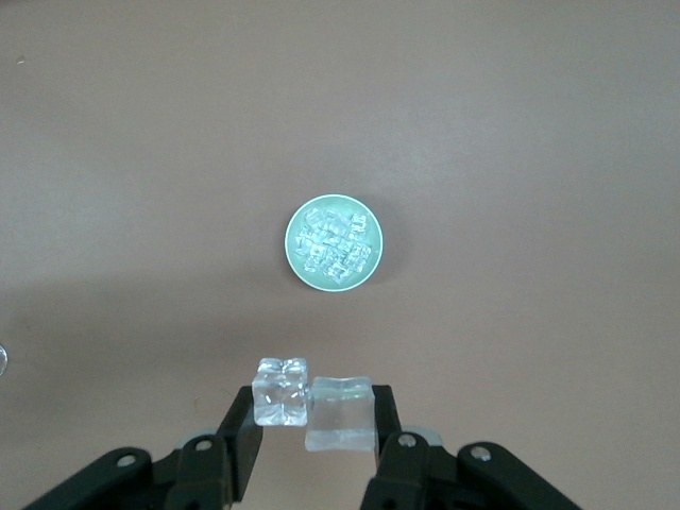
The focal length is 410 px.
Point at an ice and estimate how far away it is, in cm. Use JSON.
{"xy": [279, 383], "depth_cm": 14.9}
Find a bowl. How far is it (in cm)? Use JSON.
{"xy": [343, 204], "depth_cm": 56.9}
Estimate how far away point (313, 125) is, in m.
0.593
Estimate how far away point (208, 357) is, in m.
0.637
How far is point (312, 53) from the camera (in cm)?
58.1
